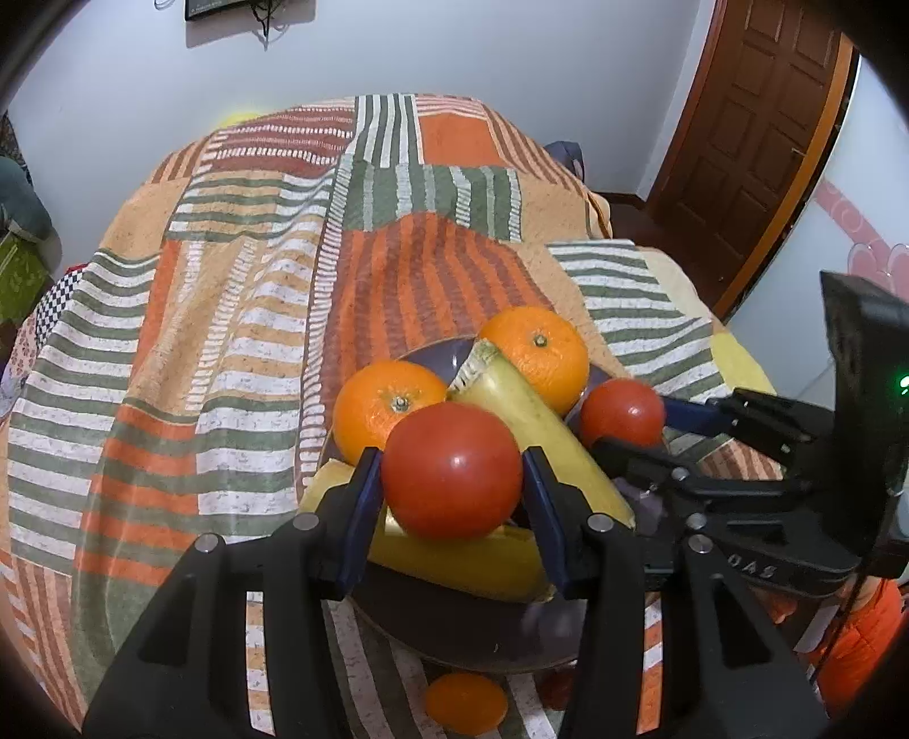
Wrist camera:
If the only one of the glossy red tomato at [453, 476] and the small orange at [538, 340] left unmoved is the one nearest the lens, is the small orange at [538, 340] left unmoved?
A. no
B. yes
A
With one ping from a sonar on the camera, would it pick up the echo off the small orange at [538, 340] before the one off the glossy red tomato at [453, 476]?
A. yes
B. no
B
